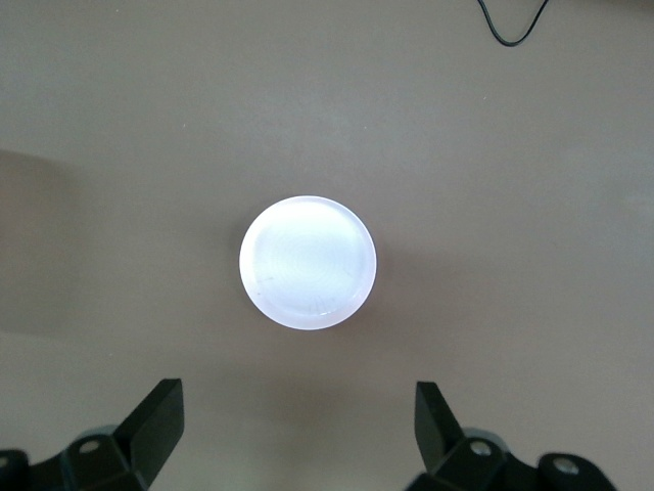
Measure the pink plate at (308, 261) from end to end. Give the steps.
Physical size ≈ 18.5 cm
Opposite edges: (239, 262), (376, 262)
Apparent size = 376 − 239 = 137 px
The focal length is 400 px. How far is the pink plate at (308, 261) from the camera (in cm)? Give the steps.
Distance from the camera = focal length × physical size ÷ apparent size = 400 × 18.5 ÷ 137 = 54.0 cm
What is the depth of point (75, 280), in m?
0.562
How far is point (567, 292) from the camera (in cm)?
55.3
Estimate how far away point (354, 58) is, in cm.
50.8
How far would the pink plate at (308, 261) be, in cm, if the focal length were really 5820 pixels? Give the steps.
Distance from the camera = focal length × physical size ÷ apparent size = 5820 × 18.5 ÷ 137 = 785.9 cm
